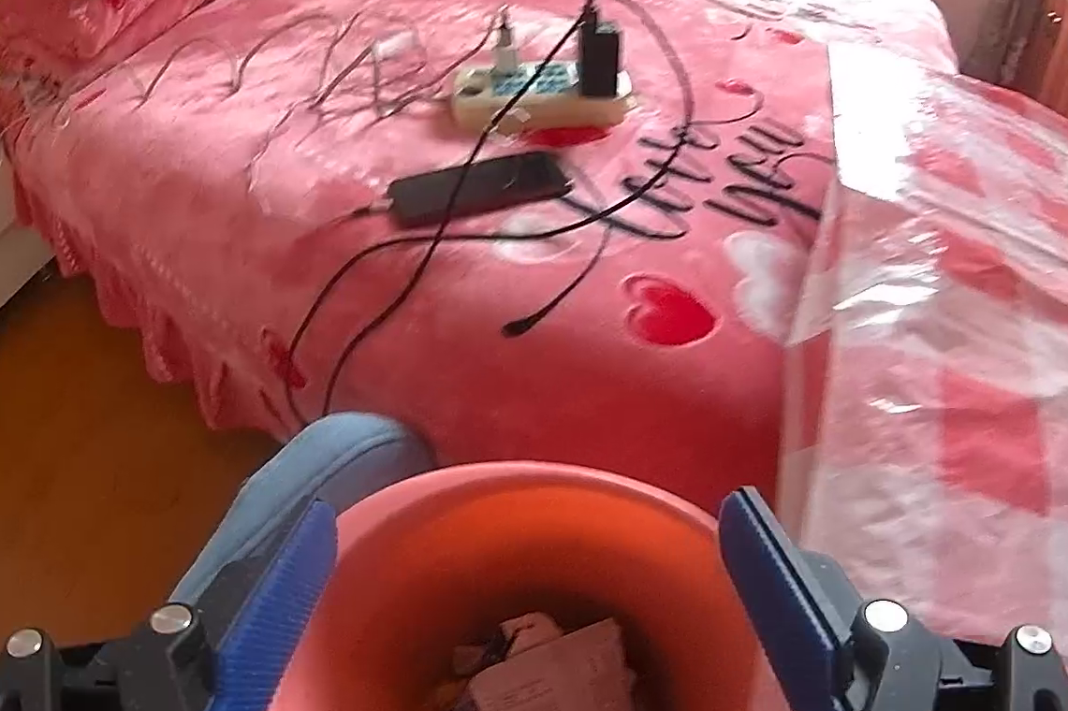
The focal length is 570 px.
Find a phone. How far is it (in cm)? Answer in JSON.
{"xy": [522, 178], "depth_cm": 43.6}
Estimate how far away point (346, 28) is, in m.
0.769
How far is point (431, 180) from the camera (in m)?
0.441
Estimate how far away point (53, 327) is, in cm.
105.3
